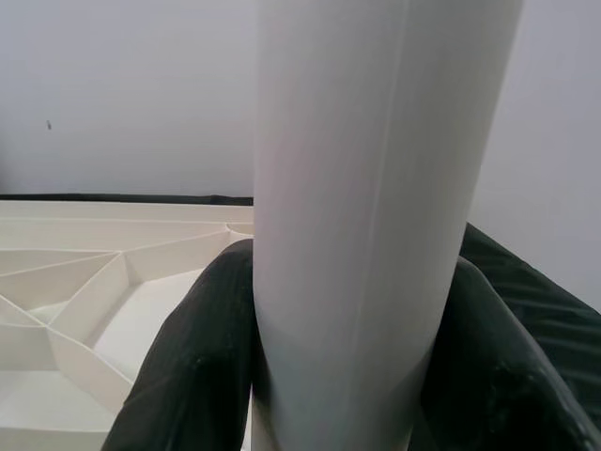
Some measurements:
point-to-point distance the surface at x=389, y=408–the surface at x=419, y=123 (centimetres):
5
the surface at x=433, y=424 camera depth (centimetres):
6
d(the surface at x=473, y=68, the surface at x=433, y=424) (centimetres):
6
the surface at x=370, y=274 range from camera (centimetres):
5
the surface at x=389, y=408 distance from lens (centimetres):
6
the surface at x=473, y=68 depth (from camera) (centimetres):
6
